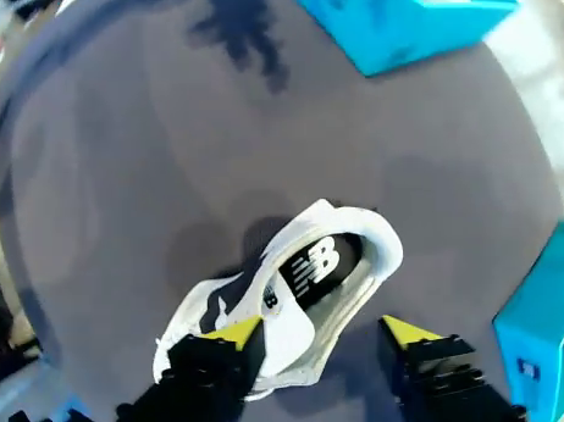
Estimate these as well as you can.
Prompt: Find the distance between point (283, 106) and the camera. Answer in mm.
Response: Somewhere near 275 mm.

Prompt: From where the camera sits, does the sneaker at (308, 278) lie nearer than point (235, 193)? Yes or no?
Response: yes

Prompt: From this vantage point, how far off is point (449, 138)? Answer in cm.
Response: The camera is 28.5 cm from point (449, 138).

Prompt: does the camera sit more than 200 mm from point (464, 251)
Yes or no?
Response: yes

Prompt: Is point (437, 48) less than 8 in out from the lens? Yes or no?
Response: no

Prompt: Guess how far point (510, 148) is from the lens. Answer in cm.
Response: I'd say 29.3 cm.

